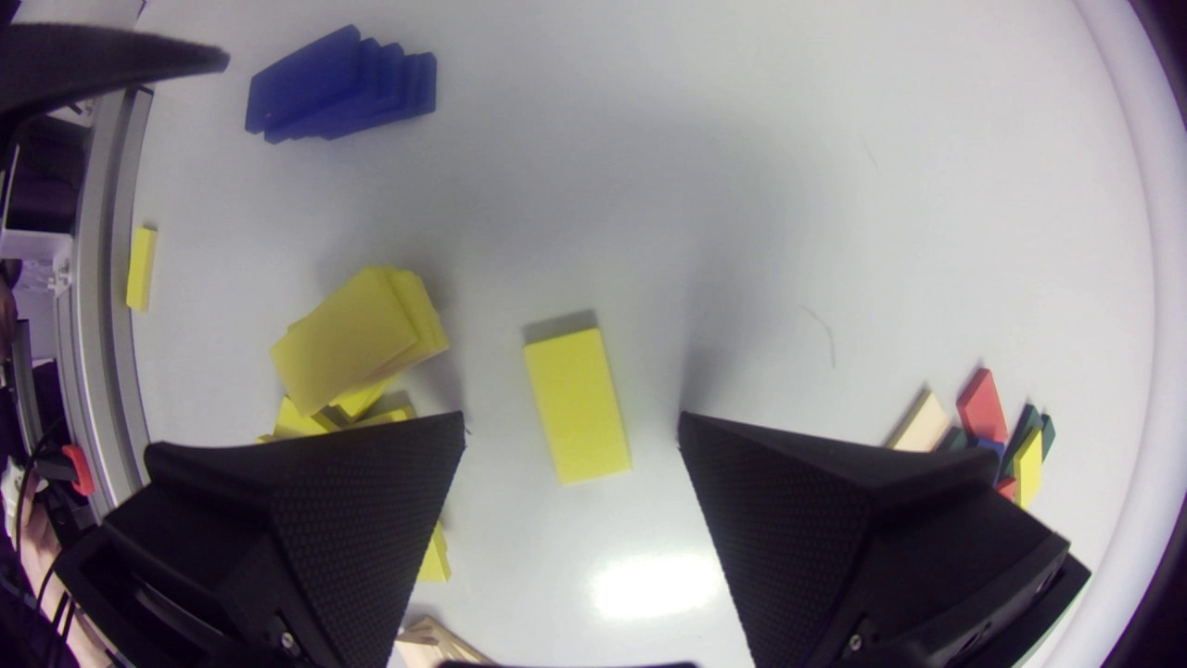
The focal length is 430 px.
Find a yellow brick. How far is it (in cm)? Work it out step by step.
Pixel: (574, 404)
Edges: (540, 416), (614, 398)
Apparent span = √((614 − 540)² + (416 − 398)²) = 76 px
True span ≈ 2.1 cm
Distance = focal length × true span ÷ apparent span = 430 × 2.1 ÷ 76 = 11.9 cm
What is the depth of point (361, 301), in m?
0.092
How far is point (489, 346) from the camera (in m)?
0.118
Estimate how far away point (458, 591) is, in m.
0.122
